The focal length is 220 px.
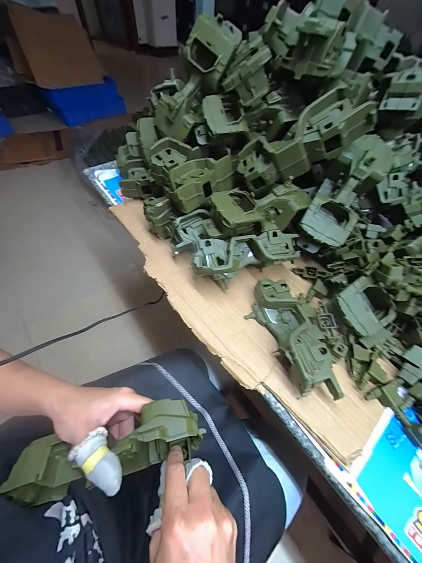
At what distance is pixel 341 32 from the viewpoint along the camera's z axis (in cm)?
27.3

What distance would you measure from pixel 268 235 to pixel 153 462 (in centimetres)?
33.1

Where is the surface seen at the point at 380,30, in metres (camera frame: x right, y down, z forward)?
(0.284, -0.421, 0.364)

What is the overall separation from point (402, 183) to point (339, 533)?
95.4 cm

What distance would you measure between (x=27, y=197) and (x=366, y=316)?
2.280 metres

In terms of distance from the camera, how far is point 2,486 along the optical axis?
19.0 cm

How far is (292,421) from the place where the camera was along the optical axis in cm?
28.0

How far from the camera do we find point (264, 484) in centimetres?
33.5

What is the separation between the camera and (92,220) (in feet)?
5.149

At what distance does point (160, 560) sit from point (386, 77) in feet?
2.029

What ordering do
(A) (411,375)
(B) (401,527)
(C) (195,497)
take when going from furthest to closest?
1. (A) (411,375)
2. (B) (401,527)
3. (C) (195,497)

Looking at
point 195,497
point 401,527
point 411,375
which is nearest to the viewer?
point 195,497

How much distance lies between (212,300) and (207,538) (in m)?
0.260

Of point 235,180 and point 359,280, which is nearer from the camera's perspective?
point 359,280

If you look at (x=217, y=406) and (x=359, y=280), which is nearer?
(x=359, y=280)

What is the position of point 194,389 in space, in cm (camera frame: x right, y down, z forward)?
(-3.1, 20.4, 41.0)

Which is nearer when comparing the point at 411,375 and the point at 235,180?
the point at 411,375

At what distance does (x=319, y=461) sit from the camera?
261 millimetres

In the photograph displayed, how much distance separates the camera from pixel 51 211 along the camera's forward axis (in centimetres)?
164.5

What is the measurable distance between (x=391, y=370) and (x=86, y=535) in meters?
0.431

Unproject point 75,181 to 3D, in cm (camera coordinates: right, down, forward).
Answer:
(-107.4, -79.1, 171.7)

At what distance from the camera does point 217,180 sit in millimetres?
375

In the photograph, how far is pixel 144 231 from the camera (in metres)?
0.444
